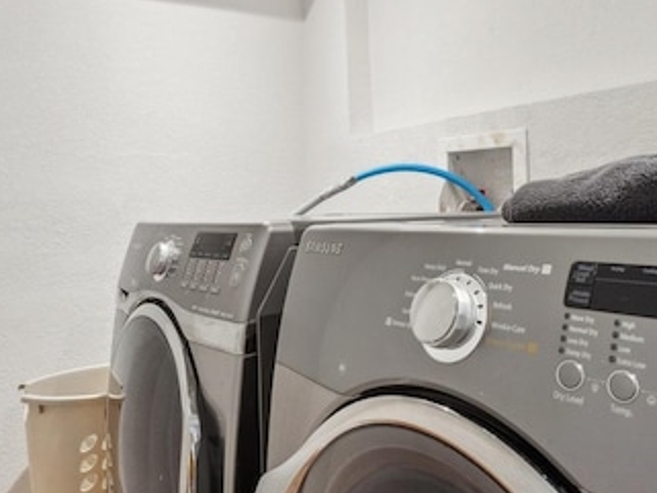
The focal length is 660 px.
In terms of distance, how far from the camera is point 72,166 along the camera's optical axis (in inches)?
74.3

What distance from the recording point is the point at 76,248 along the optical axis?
1.89 meters

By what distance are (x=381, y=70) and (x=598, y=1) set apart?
2.50ft

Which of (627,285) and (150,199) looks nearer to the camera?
(627,285)

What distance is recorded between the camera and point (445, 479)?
558mm

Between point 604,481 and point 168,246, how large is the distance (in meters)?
0.88

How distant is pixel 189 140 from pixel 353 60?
591 mm

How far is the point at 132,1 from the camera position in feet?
6.56

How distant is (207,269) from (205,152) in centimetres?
116

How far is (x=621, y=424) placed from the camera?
440 mm

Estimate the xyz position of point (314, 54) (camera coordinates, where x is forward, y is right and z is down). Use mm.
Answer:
(2300, -52, -667)

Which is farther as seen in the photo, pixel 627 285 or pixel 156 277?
pixel 156 277

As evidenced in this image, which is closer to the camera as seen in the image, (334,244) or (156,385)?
(334,244)

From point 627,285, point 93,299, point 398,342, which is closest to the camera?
point 627,285

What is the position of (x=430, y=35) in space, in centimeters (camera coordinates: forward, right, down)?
(199, 30, -63)

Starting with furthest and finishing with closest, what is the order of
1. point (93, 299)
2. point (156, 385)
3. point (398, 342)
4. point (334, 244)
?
point (93, 299)
point (156, 385)
point (334, 244)
point (398, 342)

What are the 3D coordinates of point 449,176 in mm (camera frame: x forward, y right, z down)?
(1720, 309, -179)

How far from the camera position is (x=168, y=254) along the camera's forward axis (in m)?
1.16

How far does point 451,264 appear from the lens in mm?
585

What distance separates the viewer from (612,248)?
482mm

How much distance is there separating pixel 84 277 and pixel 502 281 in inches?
63.3

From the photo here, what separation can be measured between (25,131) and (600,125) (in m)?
1.49

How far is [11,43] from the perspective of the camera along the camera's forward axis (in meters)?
1.80
